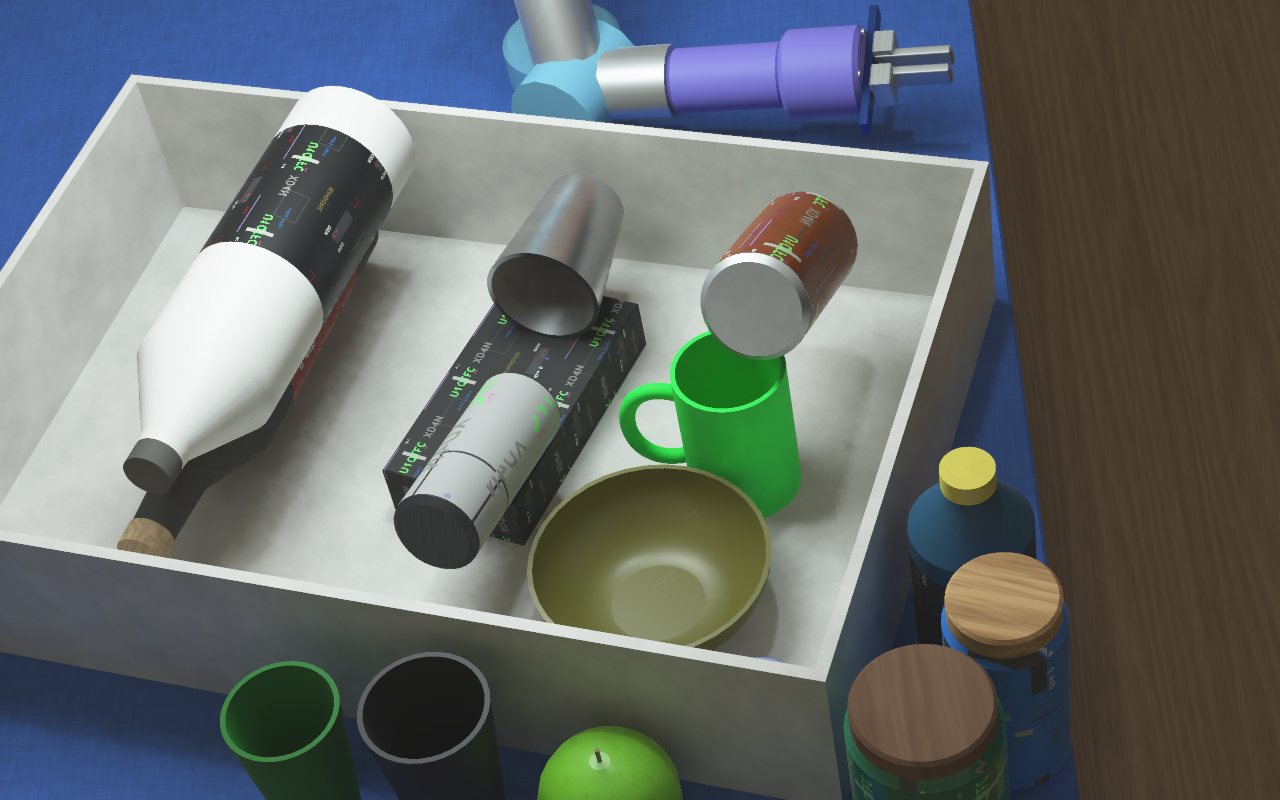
depth to the mug at pixel column 726, row 435 (centimetres): 141
the bowl at pixel column 653, row 557 distance to camera (centimetres): 146
further back: the point at column 1138, row 215 or the bottle at pixel column 266, row 280: point at column 1138, row 215
the cup at pixel column 567, row 239 z distance from camera (centimetres): 151
farther one between the point at column 782, row 474 and the point at column 1037, row 321: point at column 1037, row 321
depth to the point at column 450, row 161 (centimetres): 162
the point at column 1209, row 387 depth (from camera) (centimetres): 260
